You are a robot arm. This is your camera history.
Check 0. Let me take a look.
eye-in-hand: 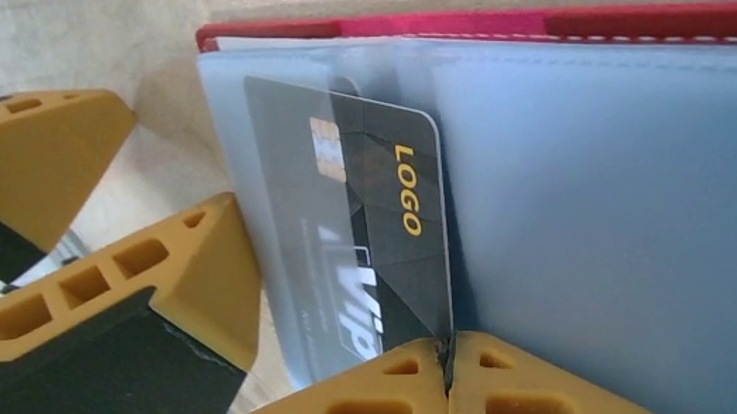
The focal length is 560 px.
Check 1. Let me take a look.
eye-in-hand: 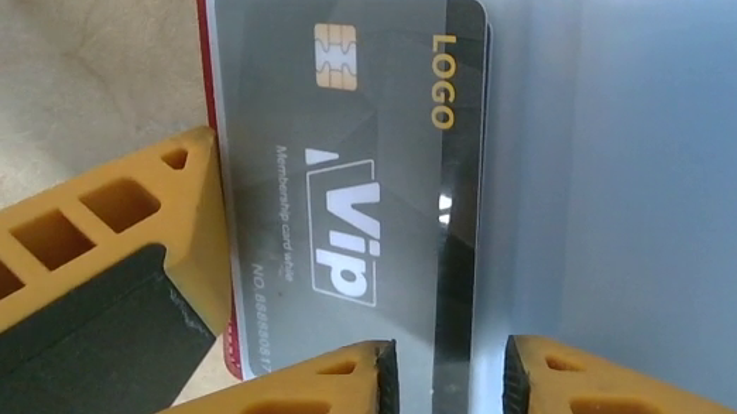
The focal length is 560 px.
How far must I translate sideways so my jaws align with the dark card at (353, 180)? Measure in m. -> 0.019 m to the left
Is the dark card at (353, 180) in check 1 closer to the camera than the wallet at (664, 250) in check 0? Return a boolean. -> False
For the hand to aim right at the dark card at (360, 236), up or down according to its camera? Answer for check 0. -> Up
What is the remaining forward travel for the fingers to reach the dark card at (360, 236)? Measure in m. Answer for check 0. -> 0.018 m
